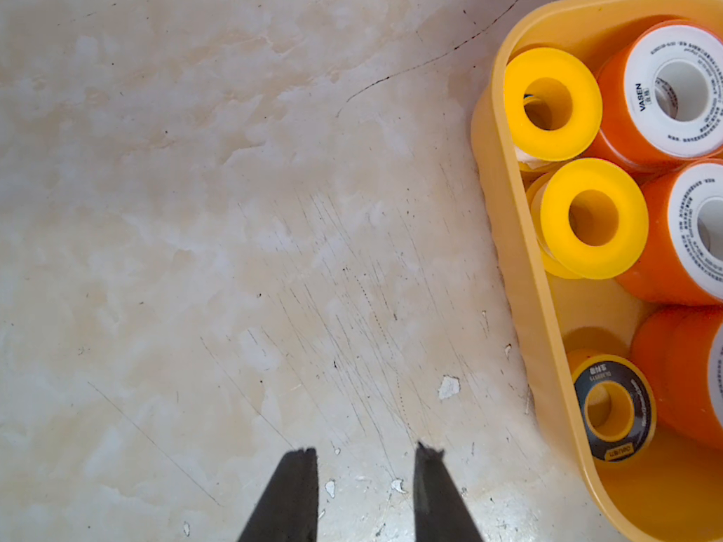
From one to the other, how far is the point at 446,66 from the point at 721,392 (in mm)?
211

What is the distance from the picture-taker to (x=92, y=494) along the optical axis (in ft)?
0.802

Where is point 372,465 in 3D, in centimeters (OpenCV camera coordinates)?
(0.6, 9.4, 26.2)

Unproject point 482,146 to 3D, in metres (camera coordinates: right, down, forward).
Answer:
(0.065, -0.064, 0.248)

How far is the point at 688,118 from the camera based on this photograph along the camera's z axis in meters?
0.247

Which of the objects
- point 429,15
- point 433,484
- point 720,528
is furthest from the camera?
point 429,15

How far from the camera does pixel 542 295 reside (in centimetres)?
21.1

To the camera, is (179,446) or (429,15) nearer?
(179,446)

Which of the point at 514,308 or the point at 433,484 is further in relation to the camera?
the point at 514,308

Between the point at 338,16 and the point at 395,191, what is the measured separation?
10.6 centimetres

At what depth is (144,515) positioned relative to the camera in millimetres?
247

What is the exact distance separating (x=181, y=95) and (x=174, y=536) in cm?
21.6

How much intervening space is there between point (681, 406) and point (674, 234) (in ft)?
0.271

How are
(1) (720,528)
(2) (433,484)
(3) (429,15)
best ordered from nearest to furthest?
(2) (433,484)
(1) (720,528)
(3) (429,15)

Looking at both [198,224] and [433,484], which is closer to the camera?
[433,484]

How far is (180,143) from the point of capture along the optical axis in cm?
25.5

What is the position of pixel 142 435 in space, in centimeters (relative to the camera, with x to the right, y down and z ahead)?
(-11.2, 7.7, 24.8)

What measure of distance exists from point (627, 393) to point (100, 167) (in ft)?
0.996

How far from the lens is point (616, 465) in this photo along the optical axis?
25.7 centimetres

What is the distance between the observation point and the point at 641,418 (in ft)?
0.851

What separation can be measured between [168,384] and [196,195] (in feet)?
0.309

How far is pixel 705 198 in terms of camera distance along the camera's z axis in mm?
238

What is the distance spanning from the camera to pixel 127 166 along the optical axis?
0.251 meters
